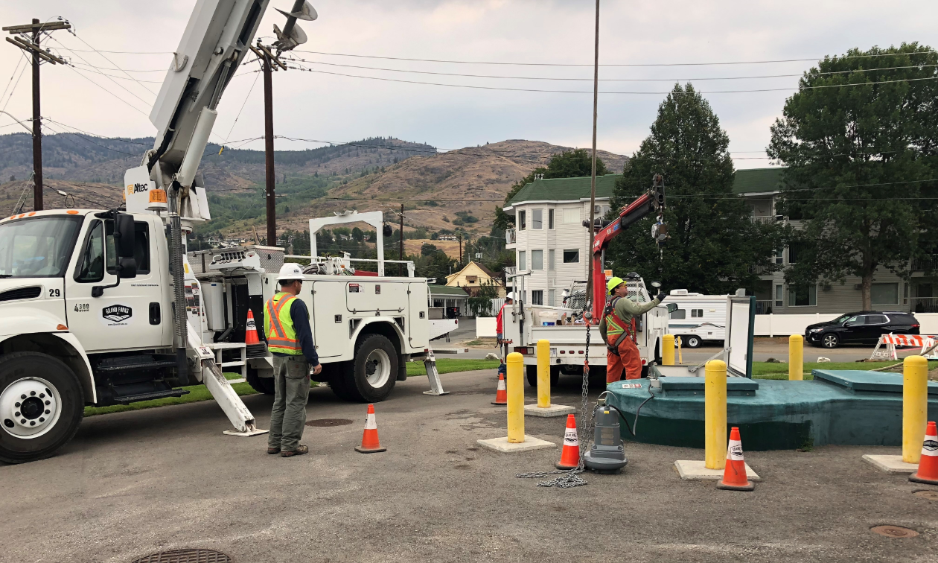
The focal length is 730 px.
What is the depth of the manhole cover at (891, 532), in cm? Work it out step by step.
Opposite edges: (870, 528), (918, 534)
Actual size ≈ 34.2 cm
Size in the image = √((918 − 870)² + (534 − 528)²) = 48 px
Distance = focal length × actual size / size in the image = 730 × 34.2 / 48 = 520.1 cm
